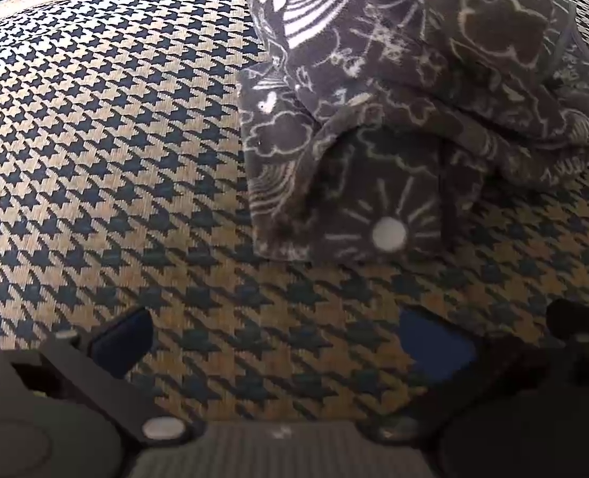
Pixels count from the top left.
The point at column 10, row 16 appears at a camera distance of 33.9 centimeters.
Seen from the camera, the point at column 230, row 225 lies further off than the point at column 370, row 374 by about 3.8 centimeters.
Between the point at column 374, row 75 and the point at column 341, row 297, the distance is 10.4 centimeters.
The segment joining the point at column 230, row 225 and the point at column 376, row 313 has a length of 8.5 centimeters.
